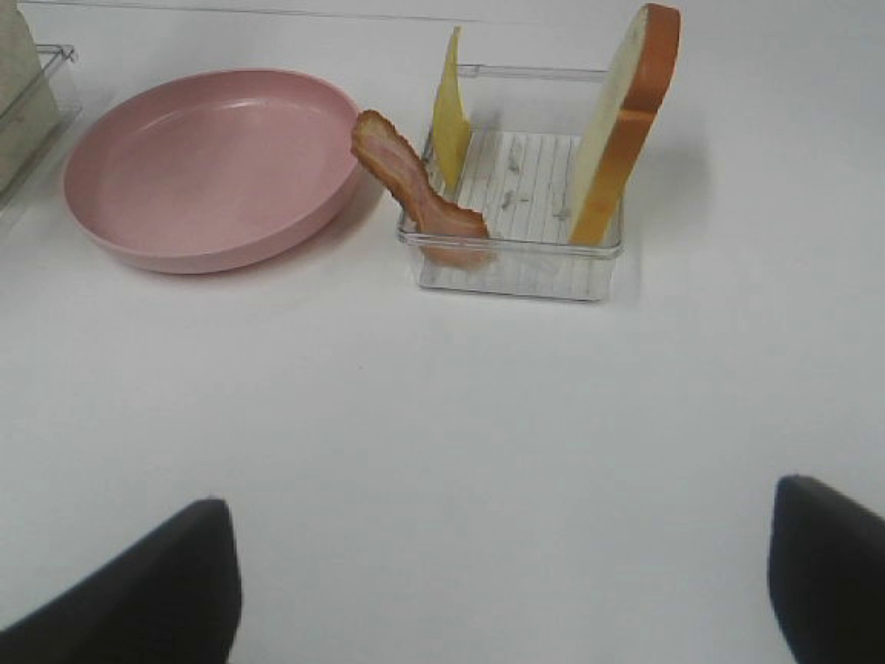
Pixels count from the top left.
### In this gripper-camera shot, is the slice located at (639, 73) positioned more than 50 centimetres from the fingertips, measured point to point?
No

### Should the gripper translate right or left in the image frame to increase separation from the bacon strip located at (384, 152)?
right

